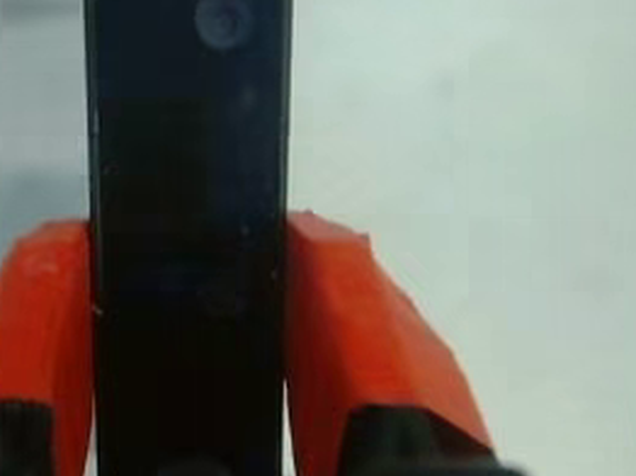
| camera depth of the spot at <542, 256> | 185 millimeters |
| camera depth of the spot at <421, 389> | 79 millimeters |
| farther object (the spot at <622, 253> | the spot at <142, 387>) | the spot at <622, 253> |
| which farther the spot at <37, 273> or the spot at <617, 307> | the spot at <617, 307> |
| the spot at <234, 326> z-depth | 112 millimeters |
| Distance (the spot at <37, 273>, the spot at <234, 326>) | 33 millimeters |
